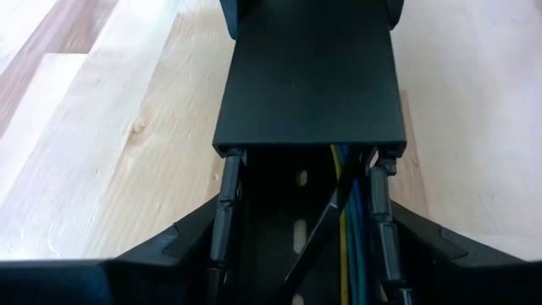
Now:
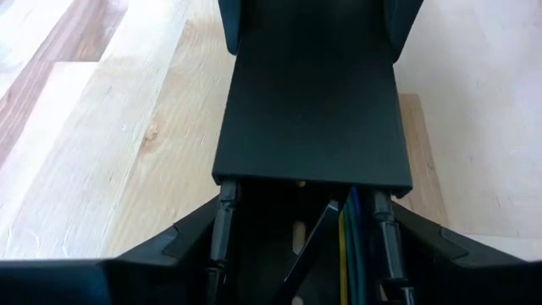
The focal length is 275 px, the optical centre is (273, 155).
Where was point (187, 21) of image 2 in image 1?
[178, 14]
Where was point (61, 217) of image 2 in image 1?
[46, 210]
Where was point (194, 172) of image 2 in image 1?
[180, 166]
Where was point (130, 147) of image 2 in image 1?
[117, 140]
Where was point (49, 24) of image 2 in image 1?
[39, 15]
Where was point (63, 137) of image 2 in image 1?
[50, 130]
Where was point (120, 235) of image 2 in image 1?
[104, 229]
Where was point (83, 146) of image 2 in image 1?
[70, 138]
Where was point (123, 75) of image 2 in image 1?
[112, 68]
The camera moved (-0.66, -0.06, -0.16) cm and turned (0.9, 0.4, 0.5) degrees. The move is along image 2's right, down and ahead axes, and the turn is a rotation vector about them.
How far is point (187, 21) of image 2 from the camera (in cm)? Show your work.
In image 1: (178, 14)
Lens distortion: small
Corrected for the turn = (178, 14) rotated by (-0.9, -0.4, -0.5) degrees = (175, 20)
Disparity in x = 175 - 187 = -12 px
Pixels from centre = 175 - 273 = -98 px
Depth = (focal length * move right - pixels from centre * move ahead) / disparity = (275 * (-0.66) - (-98) * (-0.16)) / (-12) = (-181.5 - 15.68) / (-12) = -197.18 / (-12) = 16.4 cm
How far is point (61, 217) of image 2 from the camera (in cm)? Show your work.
In image 1: (46, 210)
Lens distortion: small
Corrected for the turn = (46, 210) rotated by (-0.9, -0.4, -0.5) degrees = (42, 217)
Disparity in x = 42 - 61 = -19 px
Pixels from centre = 42 - 273 = -231 px
Depth = (focal length * move right - pixels from centre * move ahead) / disparity = (275 * (-0.66) - (-231) * (-0.16)) / (-19) = (-181.5 - 36.96) / (-19) = -218.46 / (-19) = 11.5 cm
